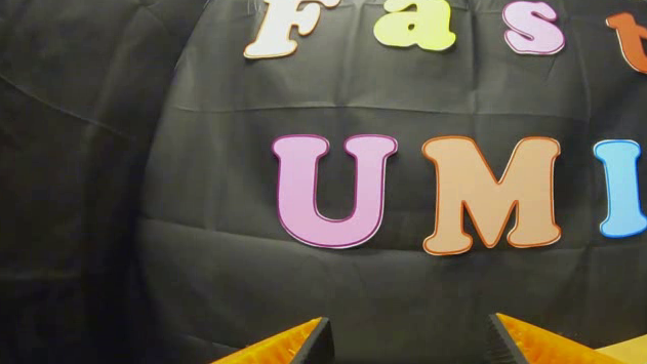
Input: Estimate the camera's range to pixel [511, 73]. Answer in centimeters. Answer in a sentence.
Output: Pixel [511, 73] is at a depth of 66.9 centimetres.
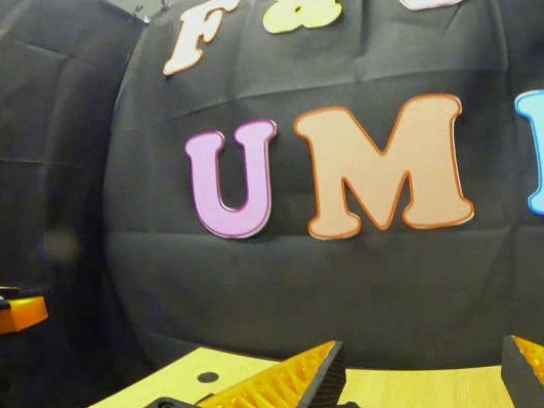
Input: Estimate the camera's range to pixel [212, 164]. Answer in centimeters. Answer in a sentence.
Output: Pixel [212, 164] is at a depth of 88.2 centimetres.
